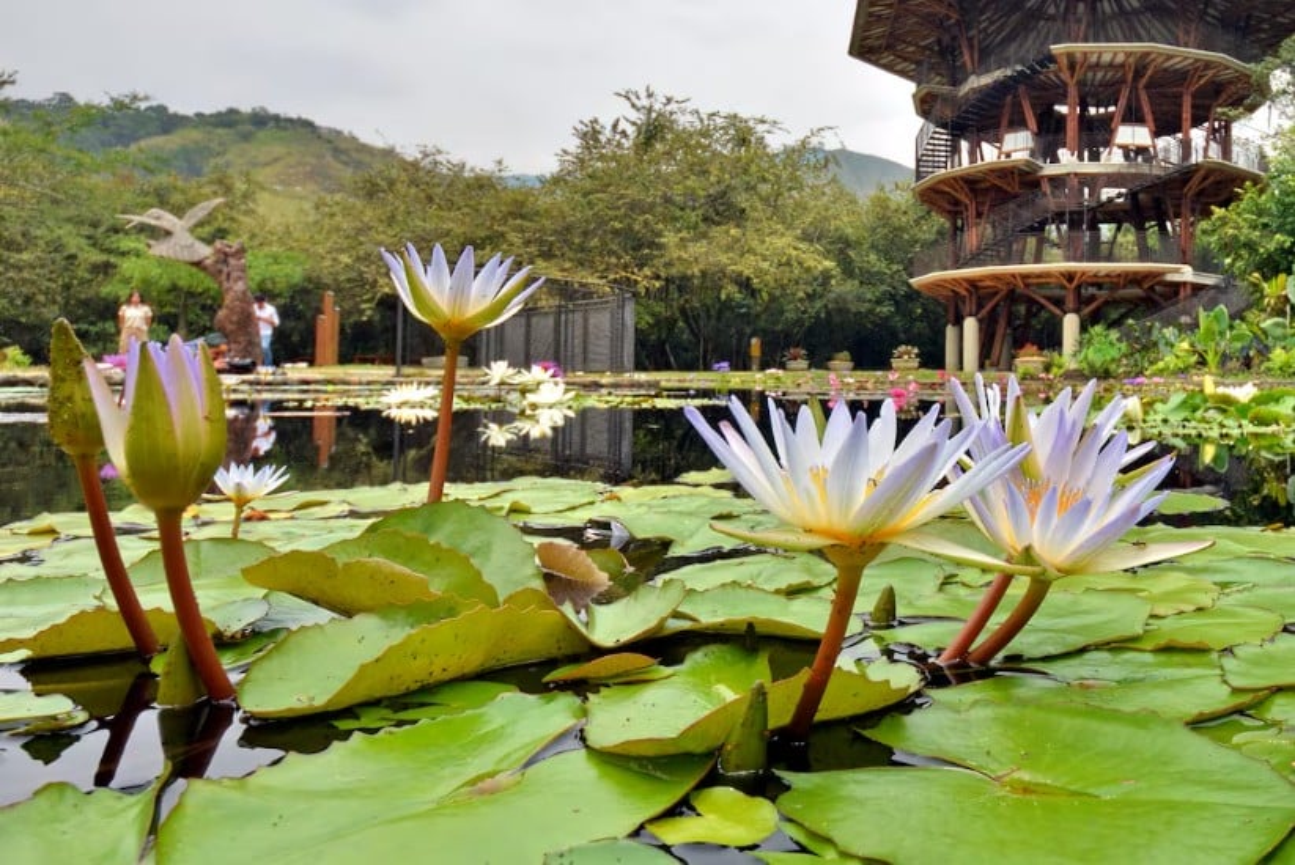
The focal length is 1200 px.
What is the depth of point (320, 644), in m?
0.55
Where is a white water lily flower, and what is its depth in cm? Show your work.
Pixel: (852, 474)
Endpoints: (716, 455), (1009, 467)
Apparent size = sqrt((1009 - 716)^2 + (467 - 455)^2) = 293 px
Real size: about 13.0 cm
Depth = focal length * real size / apparent size = 1200 * 13.0 / 293 = 53.2 cm
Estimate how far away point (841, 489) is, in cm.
53.0
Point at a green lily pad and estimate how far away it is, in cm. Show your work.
Pixel: (398, 653)
Endpoints: (238, 688), (568, 622)
Apparent size = sqrt((568 - 238)^2 + (688 - 622)^2) = 337 px
Real size: about 15.5 cm
Depth = focal length * real size / apparent size = 1200 * 15.5 / 337 = 55.2 cm
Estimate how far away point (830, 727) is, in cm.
54.9
